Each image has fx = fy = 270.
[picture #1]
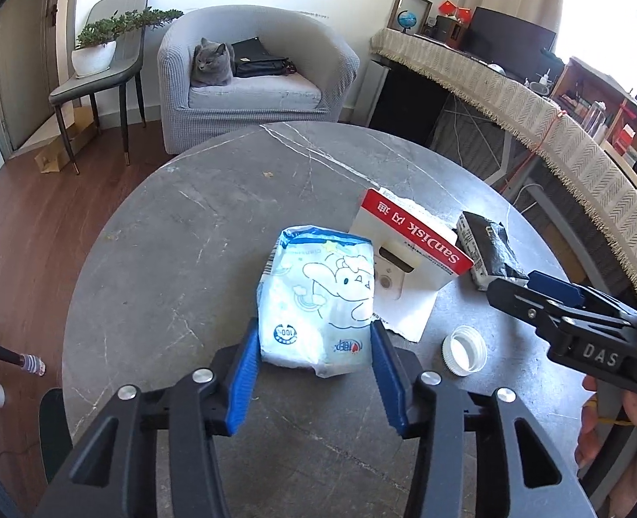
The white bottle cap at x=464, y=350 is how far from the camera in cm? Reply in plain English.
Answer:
Relative to the camera, the white bottle cap at x=464, y=350 sits at a depth of 14.4 cm.
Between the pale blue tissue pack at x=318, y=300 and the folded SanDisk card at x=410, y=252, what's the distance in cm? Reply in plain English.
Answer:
The distance from the pale blue tissue pack at x=318, y=300 to the folded SanDisk card at x=410, y=252 is 7.2 cm.
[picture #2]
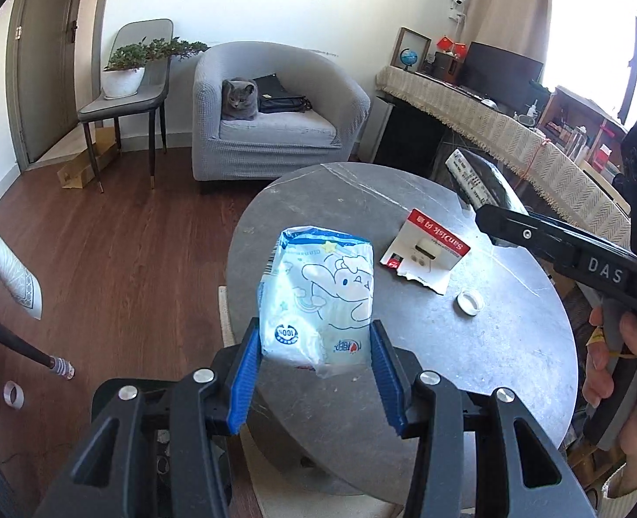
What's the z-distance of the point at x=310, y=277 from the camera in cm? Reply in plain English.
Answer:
The camera is separated from the point at x=310, y=277 by 12.9 cm.
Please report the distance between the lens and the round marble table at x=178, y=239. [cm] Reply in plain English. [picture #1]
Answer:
The distance from the camera to the round marble table at x=178, y=239 comes out to 15.0 cm.
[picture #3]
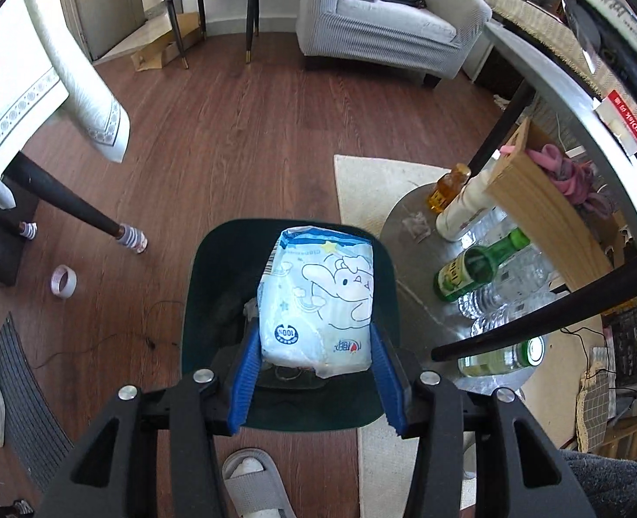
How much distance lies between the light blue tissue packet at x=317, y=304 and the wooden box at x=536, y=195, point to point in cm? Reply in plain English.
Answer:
The light blue tissue packet at x=317, y=304 and the wooden box at x=536, y=195 sit about 27.2 cm from each other.
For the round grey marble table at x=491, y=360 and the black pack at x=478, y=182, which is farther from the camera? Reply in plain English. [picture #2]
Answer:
Of the round grey marble table at x=491, y=360 and the black pack at x=478, y=182, the one with the larger depth is the round grey marble table.
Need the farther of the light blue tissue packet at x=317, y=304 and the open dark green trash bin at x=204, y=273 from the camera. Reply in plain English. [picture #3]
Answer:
Between the open dark green trash bin at x=204, y=273 and the light blue tissue packet at x=317, y=304, the one that lies farther from the camera is the open dark green trash bin.
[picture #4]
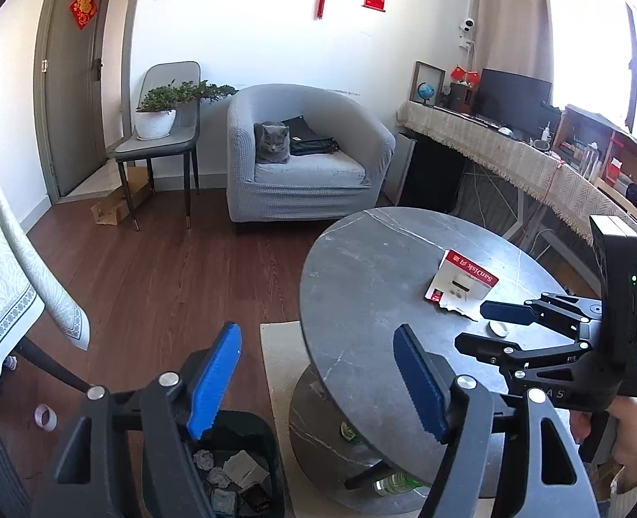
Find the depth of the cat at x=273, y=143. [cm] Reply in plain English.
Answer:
From the lens, the cat at x=273, y=143 is about 92.4 cm away.
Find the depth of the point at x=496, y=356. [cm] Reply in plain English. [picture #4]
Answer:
The depth of the point at x=496, y=356 is 14.4 cm.
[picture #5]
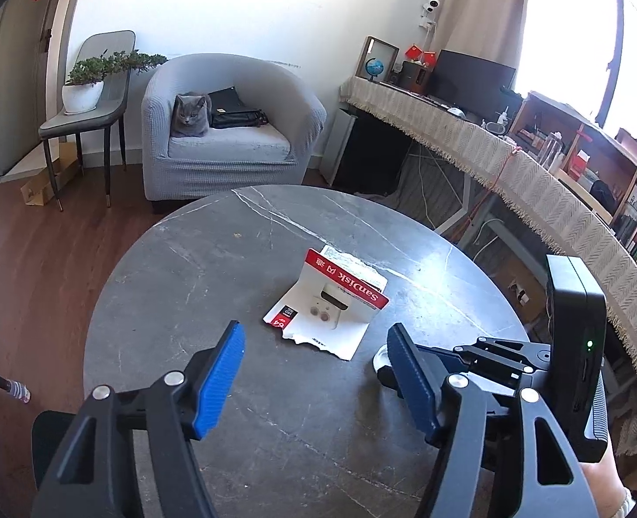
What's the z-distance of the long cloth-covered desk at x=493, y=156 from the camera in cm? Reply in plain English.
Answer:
The long cloth-covered desk at x=493, y=156 lies at roughly 71.3 cm from the camera.
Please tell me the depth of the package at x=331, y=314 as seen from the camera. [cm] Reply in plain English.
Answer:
The distance between the lens and the package at x=331, y=314 is 22.6 cm.
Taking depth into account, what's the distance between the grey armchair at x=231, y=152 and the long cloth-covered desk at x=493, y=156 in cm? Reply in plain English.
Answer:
The 3D distance between the grey armchair at x=231, y=152 and the long cloth-covered desk at x=493, y=156 comes to 92.5 cm.
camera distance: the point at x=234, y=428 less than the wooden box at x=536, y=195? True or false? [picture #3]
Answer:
true
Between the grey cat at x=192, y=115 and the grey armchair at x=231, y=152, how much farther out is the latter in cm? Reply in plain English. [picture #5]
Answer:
Compared with the grey cat at x=192, y=115, the grey armchair at x=231, y=152 is farther from the lens by 15.8 cm.
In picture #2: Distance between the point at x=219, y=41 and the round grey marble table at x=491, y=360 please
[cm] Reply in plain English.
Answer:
Measured point to point, the point at x=219, y=41 and the round grey marble table at x=491, y=360 are 163.8 cm apart.
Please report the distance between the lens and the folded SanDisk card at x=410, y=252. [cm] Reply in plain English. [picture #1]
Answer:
The image puts the folded SanDisk card at x=410, y=252 at a depth of 16.0 cm.
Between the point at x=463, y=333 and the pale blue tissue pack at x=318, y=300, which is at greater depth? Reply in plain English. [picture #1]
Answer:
As for the point at x=463, y=333 and the pale blue tissue pack at x=318, y=300, the farther away is the point at x=463, y=333.
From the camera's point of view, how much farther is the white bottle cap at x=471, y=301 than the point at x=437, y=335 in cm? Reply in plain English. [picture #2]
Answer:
Compared with the point at x=437, y=335, the white bottle cap at x=471, y=301 is farther from the lens by 3.5 cm.
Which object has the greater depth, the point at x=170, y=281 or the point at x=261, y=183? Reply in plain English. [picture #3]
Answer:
Between the point at x=170, y=281 and the point at x=261, y=183, the more distant from the lens is the point at x=261, y=183.
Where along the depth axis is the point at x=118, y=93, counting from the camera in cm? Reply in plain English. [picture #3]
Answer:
Measured from the camera, the point at x=118, y=93 is 79.8 cm away.
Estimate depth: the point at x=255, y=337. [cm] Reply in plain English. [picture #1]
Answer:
Seen from the camera, the point at x=255, y=337 lies at a depth of 10.4 cm.
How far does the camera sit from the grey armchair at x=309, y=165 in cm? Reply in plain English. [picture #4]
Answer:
The grey armchair at x=309, y=165 lies at roughly 105.6 cm from the camera.
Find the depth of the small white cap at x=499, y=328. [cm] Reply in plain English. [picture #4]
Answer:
The range from the camera to the small white cap at x=499, y=328 is 26.0 cm.
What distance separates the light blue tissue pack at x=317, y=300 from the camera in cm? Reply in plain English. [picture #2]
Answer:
The light blue tissue pack at x=317, y=300 appears at a camera distance of 12.4 cm.
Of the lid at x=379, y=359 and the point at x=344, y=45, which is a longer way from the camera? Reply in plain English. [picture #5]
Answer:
Of the lid at x=379, y=359 and the point at x=344, y=45, the one farther from the camera is the point at x=344, y=45.
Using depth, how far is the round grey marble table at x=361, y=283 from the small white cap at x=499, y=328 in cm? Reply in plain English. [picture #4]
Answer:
The small white cap at x=499, y=328 lies at a distance from the round grey marble table at x=361, y=283 of about 18.1 cm.
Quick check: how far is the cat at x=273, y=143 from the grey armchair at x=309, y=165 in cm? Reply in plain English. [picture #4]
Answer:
The cat at x=273, y=143 and the grey armchair at x=309, y=165 sit about 19.1 cm from each other.
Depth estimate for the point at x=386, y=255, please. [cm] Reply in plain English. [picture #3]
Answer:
Seen from the camera, the point at x=386, y=255 lies at a depth of 29.5 cm.
